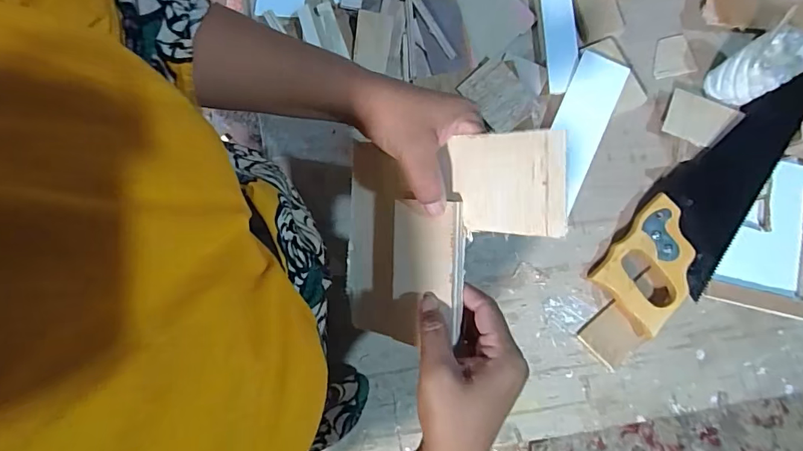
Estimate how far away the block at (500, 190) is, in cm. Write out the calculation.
Edges: (449, 183), (566, 183)
True size ≈ 8.0 cm
Size in pixels = 566 - 449 = 117 px
Focal length ≈ 440 px
Depth = focal length · true size / size in pixels = 440 · 8.0 / 117 = 30.1 cm
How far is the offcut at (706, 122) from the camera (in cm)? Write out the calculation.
Edges: (670, 97), (735, 123)
True size ≈ 9.2 cm
Size in pixels = √((735 - 670)² + (123 - 97)²) = 70 px
Depth = focal length · true size / size in pixels = 440 · 9.2 / 70 = 57.8 cm
